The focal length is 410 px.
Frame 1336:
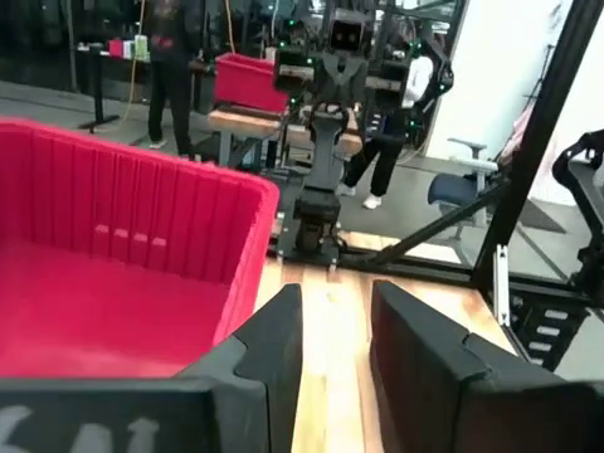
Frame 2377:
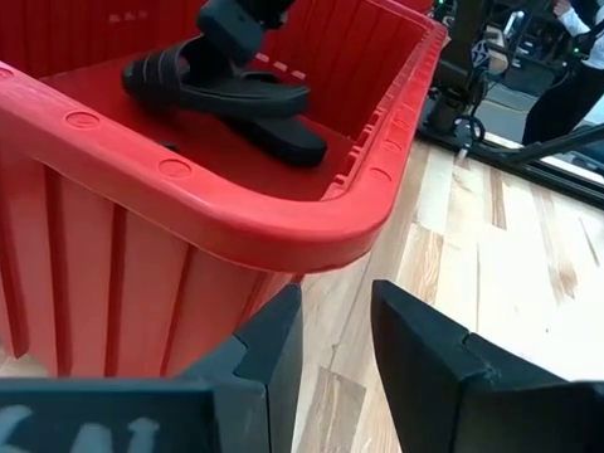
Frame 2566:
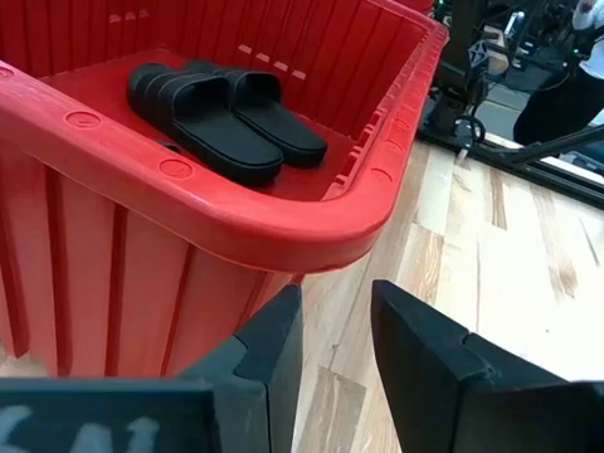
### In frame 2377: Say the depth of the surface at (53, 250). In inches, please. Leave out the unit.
7.0

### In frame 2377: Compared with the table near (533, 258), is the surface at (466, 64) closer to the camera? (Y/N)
N

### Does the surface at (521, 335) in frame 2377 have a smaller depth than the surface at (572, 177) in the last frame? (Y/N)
Y

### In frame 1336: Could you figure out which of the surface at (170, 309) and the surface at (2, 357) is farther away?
surface at (170, 309)

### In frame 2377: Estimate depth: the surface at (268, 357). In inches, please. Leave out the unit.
2.5

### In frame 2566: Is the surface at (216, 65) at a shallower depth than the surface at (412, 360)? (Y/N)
N

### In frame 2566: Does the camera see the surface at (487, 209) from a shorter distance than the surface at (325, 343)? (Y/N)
N

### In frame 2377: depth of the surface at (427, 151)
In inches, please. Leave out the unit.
28.9

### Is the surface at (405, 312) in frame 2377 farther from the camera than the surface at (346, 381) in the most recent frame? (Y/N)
N

